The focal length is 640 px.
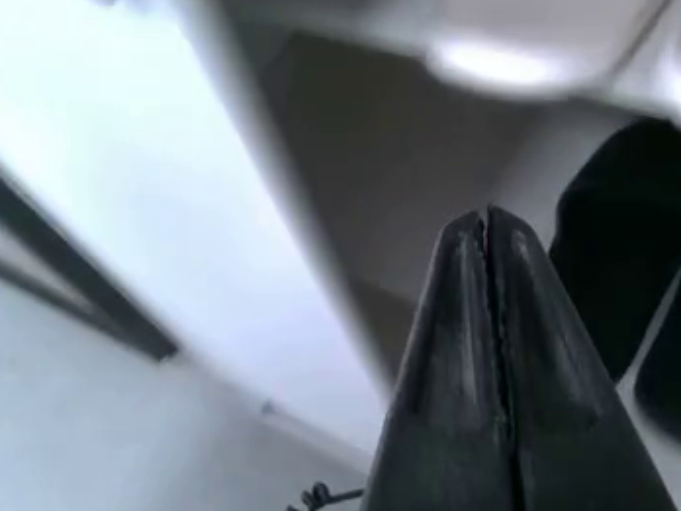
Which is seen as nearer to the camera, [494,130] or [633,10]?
[633,10]

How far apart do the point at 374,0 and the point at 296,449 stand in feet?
2.245

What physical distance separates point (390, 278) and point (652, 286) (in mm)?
191

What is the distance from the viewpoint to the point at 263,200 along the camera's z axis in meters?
0.297

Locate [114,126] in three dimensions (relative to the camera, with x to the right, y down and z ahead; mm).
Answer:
(-105, -61, 323)

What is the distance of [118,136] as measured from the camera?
0.329 m

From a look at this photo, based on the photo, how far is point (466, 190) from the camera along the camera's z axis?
504mm

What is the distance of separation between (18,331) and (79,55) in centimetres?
91.7

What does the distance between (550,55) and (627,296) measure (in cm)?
24.0

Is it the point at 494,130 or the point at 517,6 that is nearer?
the point at 517,6

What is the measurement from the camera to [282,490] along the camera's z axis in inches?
32.73

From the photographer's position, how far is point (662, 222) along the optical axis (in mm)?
416

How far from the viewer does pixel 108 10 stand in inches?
9.45

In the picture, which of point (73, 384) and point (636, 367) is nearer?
point (636, 367)

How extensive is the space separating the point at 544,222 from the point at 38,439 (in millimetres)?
812

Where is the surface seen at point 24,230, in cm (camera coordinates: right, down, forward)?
(-33.3, -2.7, 74.6)

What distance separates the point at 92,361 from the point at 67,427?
0.329ft

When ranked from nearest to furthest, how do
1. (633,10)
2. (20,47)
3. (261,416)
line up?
(633,10) < (20,47) < (261,416)

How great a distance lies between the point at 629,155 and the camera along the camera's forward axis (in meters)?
0.445

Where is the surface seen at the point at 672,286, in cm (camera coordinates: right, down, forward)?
(22.4, 2.1, 40.8)

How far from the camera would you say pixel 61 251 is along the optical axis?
0.791m

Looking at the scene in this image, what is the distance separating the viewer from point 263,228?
1.061 ft

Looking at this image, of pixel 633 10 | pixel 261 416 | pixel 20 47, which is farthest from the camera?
pixel 261 416
